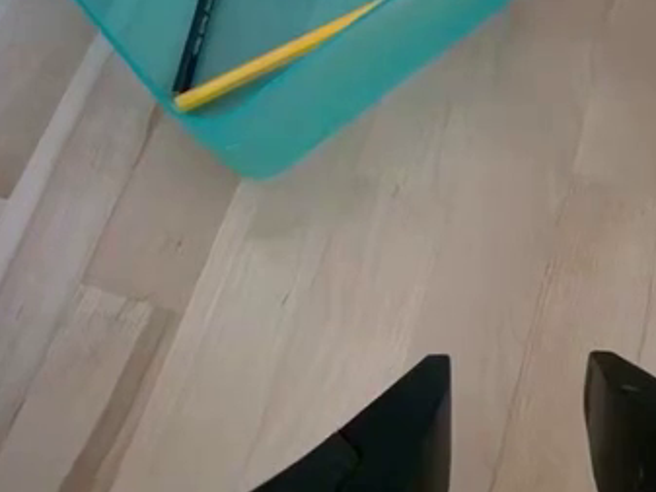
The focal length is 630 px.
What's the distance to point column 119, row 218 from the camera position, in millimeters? 300 mm
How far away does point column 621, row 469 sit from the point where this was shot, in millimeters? 79 mm
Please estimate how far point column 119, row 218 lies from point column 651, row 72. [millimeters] 257 mm
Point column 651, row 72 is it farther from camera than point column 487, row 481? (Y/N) Y
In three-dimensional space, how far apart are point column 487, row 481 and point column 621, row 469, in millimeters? 174 mm
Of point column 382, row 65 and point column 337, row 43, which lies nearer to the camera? point column 337, row 43
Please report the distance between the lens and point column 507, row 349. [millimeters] 255 mm
